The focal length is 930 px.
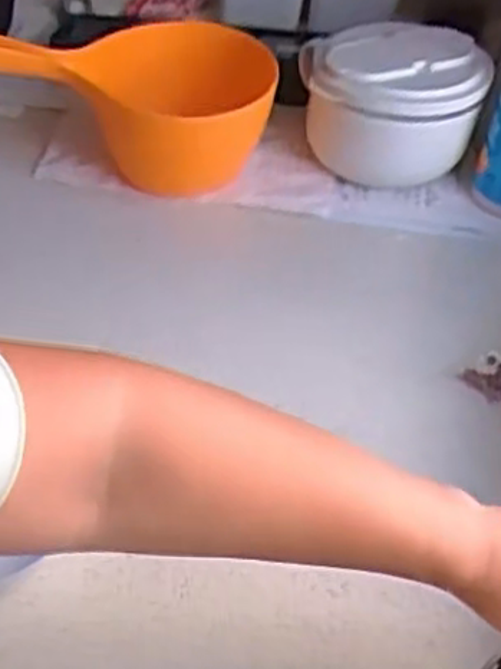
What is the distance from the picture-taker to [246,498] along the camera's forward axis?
0.37 meters

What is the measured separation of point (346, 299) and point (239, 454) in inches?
21.11

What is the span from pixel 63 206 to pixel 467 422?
1.395 ft

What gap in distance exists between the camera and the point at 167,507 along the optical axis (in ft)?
1.15

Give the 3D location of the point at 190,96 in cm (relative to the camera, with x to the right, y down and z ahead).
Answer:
(-5.1, -18.6, 78.6)

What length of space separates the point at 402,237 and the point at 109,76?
0.942 ft

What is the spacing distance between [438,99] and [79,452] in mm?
588

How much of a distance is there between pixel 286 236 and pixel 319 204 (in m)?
0.04

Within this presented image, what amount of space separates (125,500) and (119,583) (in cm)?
23.3

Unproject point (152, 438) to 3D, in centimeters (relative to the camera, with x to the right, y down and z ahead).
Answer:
(-3.6, 3.8, 34.1)

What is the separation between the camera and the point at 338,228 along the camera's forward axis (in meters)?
0.86

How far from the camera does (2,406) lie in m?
0.30

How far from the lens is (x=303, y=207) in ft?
2.82

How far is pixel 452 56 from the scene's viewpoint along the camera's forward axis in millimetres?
856

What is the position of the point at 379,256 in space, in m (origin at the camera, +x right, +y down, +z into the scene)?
(0.111, -0.065, 0.865)

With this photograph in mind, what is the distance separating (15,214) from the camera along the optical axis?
3.035 ft

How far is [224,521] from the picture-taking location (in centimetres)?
37.0

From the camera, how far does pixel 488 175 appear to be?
0.86 meters
